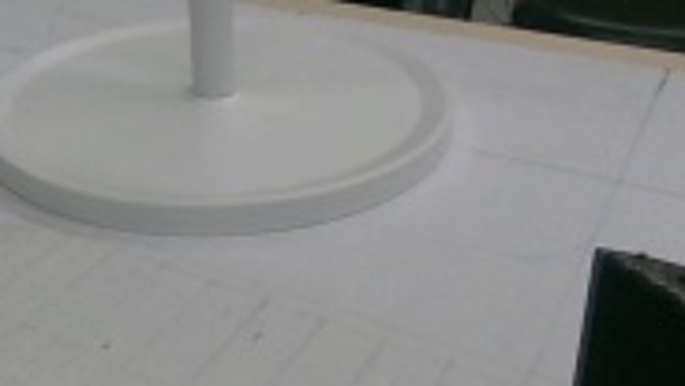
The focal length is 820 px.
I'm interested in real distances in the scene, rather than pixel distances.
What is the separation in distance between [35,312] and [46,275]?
0.79 inches

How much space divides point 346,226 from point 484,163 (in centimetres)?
7.8

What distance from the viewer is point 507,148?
35.7cm

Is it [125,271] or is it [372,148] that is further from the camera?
[372,148]

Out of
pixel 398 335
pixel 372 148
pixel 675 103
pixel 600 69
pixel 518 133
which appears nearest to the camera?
pixel 398 335

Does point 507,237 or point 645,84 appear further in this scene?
point 645,84

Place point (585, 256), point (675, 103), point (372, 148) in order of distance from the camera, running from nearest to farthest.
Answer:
point (585, 256) → point (372, 148) → point (675, 103)

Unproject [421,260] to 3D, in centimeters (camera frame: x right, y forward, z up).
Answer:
(2.5, 27.9, -2.3)

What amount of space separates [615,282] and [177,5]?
1.495 feet

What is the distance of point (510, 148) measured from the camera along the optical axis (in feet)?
1.17

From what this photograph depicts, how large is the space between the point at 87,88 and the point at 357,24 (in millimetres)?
181

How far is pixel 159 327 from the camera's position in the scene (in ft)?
0.78

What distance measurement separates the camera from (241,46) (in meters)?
0.42

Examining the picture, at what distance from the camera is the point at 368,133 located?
0.34 meters

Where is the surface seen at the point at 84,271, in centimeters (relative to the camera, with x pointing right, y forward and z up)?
(-8.6, 26.0, -2.6)

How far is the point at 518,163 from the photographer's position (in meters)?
0.35

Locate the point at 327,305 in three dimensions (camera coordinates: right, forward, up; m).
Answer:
(-0.005, 0.255, -0.035)

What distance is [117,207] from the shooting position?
28.1 centimetres

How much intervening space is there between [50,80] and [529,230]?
0.22 metres

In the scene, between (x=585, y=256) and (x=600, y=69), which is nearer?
(x=585, y=256)

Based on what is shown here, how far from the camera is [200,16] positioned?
34.7 cm

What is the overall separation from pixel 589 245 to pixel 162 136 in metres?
0.16

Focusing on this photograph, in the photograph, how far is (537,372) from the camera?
23.5 cm
